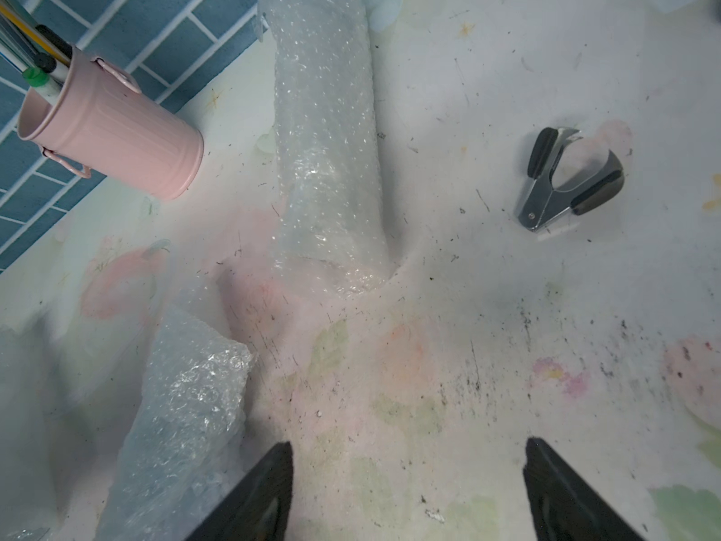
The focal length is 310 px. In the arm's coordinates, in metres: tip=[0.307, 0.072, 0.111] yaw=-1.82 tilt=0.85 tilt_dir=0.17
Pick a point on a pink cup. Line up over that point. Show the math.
Pink cup: pixel (105, 124)
Where the gripper would land: (472, 417)
Error right in the picture ≈ -0.307 m
Error up in the picture ≈ 0.229 m
Picture right, in the arm's axes = (cos(yaw), sin(yaw)) = (cos(-1.82), sin(-1.82)) = (-0.247, -0.969)
Picture up, in the arm's axes = (-sin(yaw), cos(yaw)) = (0.969, -0.247)
Move = error right * picture right + error up * picture up = -0.307 * (-0.247, -0.969) + 0.229 * (0.969, -0.247) = (0.298, 0.241) m
New position = tip + move = (0.307, 0.072) + (0.298, 0.241) = (0.605, 0.313) m
Length of the move = sqrt(0.298^2 + 0.241^2) = 0.383 m
Lined up before moving (within 0.02 m)? 0.383 >= 0.02, so no
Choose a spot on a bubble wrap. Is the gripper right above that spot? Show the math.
Bubble wrap: pixel (331, 236)
Where the gripper would land: (472, 417)
Error right in the picture ≈ -0.067 m
Error up in the picture ≈ 0.096 m
Picture right, in the arm's axes = (cos(yaw), sin(yaw)) = (cos(-1.82), sin(-1.82)) = (-0.247, -0.969)
Picture up, in the arm's axes = (-sin(yaw), cos(yaw)) = (0.969, -0.247)
Move = error right * picture right + error up * picture up = -0.067 * (-0.247, -0.969) + 0.096 * (0.969, -0.247) = (0.110, 0.041) m
New position = tip + move = (0.307, 0.072) + (0.110, 0.041) = (0.417, 0.113) m
Length of the move = sqrt(0.110^2 + 0.041^2) = 0.117 m
Lined up (within 0.02 m)? 0.117 >= 0.02, so no
